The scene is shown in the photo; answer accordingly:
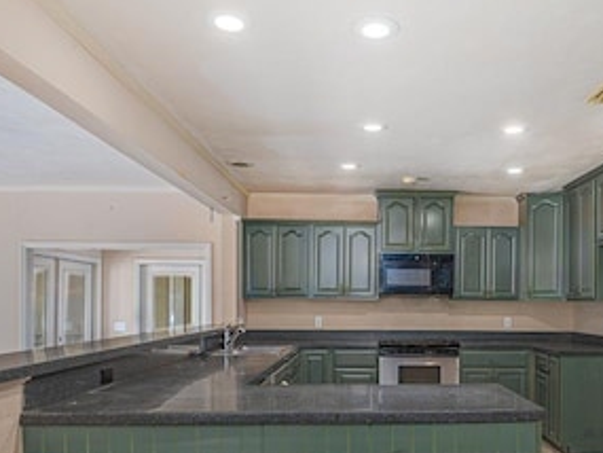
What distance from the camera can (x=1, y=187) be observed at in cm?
606

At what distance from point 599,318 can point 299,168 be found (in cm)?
309

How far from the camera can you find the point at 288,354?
4.31 m

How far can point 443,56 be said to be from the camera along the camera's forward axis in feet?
8.46

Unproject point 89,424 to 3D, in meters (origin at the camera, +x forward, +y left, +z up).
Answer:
(2.03, 0.73, -0.70)

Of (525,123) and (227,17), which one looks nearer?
(227,17)

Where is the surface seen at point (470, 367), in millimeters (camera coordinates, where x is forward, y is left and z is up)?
(4995, -1592, -1316)

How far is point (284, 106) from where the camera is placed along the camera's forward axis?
332 centimetres

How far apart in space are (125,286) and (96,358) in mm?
5631

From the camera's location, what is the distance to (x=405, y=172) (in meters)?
4.86

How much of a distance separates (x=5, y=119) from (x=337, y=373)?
3.21m

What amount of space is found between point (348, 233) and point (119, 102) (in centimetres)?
304

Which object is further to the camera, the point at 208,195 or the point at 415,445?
the point at 208,195

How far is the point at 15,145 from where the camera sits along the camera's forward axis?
15.2 feet

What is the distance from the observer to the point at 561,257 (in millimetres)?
5097

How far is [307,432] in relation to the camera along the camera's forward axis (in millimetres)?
1949

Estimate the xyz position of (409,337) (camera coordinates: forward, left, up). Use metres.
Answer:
(5.62, -1.13, -1.15)

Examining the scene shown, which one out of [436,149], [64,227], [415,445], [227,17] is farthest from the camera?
[64,227]

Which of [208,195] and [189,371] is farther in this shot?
[208,195]

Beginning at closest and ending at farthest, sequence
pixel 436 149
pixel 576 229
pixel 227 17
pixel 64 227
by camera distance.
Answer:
pixel 227 17 < pixel 436 149 < pixel 576 229 < pixel 64 227

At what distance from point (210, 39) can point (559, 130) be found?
2231 millimetres

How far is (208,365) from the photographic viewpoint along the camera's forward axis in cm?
358

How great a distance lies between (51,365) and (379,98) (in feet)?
6.64
